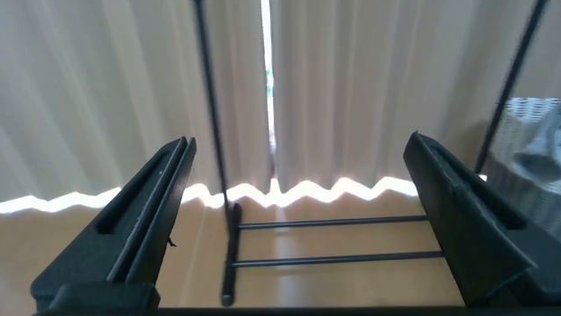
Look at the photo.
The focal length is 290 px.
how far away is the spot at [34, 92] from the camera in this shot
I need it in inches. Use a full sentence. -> The distance between the lens and the spot at [34, 92] is 38.3 inches.
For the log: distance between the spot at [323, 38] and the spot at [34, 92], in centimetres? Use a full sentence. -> The actual distance between the spot at [323, 38] and the spot at [34, 92] is close to 99.0 centimetres.
